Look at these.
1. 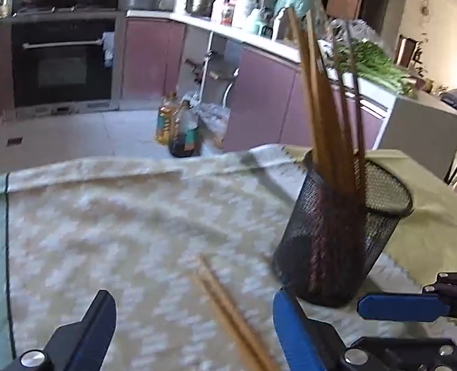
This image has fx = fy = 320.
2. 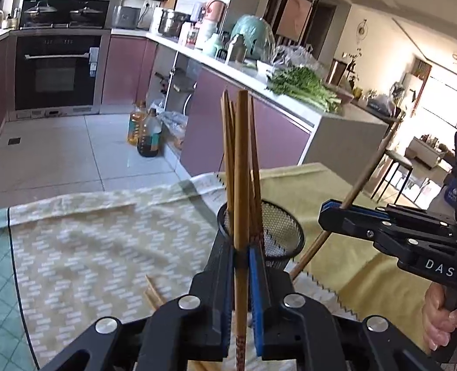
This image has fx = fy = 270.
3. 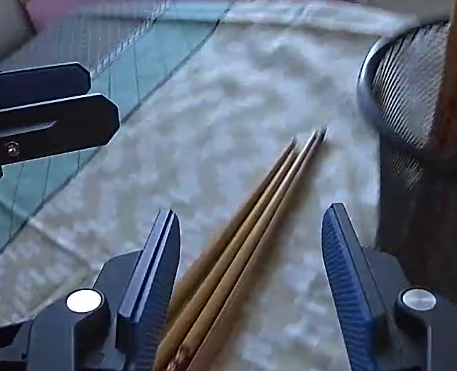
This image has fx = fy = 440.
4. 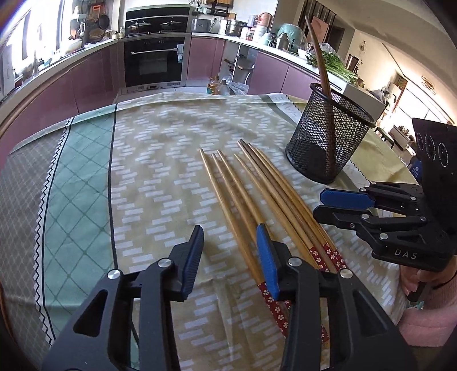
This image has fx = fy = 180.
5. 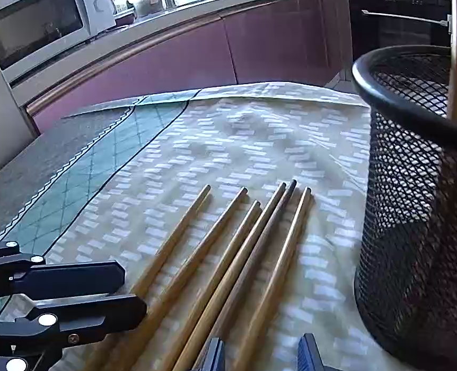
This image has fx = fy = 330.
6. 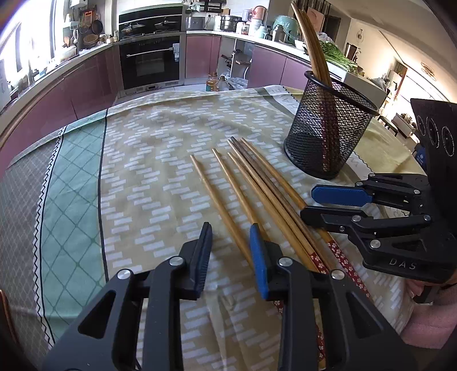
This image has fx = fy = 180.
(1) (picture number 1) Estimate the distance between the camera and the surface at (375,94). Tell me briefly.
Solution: Looks like 77.9 centimetres.
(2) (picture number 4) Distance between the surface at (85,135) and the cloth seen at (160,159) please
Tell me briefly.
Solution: About 13.3 centimetres, straight-line.
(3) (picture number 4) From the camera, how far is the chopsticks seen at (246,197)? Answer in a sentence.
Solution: That's 15.7 centimetres.
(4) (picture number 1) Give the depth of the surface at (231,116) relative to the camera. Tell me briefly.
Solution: 155.1 centimetres from the camera.
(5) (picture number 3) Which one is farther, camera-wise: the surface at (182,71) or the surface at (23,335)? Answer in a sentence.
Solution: The surface at (182,71) sits farther back.
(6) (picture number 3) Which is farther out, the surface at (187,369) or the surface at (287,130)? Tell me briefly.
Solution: The surface at (287,130), by depth.
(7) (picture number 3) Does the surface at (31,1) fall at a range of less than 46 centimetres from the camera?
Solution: Nope.
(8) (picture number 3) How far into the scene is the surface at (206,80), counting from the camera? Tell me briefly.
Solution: Depth: 32.6 centimetres.
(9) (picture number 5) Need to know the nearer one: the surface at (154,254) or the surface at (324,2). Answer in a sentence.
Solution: Pretty sure it's the surface at (154,254).
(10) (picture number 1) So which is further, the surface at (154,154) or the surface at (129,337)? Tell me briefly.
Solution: The surface at (154,154).
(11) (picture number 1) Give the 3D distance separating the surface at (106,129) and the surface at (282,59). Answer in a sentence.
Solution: It comes to 135.4 centimetres.
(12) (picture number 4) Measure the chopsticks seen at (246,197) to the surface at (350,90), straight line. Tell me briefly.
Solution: 80.4 centimetres
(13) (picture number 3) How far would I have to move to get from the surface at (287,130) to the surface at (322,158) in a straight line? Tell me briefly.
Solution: About 3.5 centimetres, straight-line.
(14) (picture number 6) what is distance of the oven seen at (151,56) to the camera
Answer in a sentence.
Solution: The depth is 153.2 centimetres.
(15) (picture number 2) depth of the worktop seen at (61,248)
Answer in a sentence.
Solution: The worktop seen at (61,248) sits about 26.1 centimetres away.
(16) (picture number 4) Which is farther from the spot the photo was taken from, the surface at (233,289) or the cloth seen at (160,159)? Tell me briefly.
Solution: Probably the cloth seen at (160,159).
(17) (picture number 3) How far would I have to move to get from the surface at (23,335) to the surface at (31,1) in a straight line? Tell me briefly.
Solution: About 67.0 centimetres.
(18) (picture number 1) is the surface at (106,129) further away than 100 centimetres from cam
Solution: Yep.
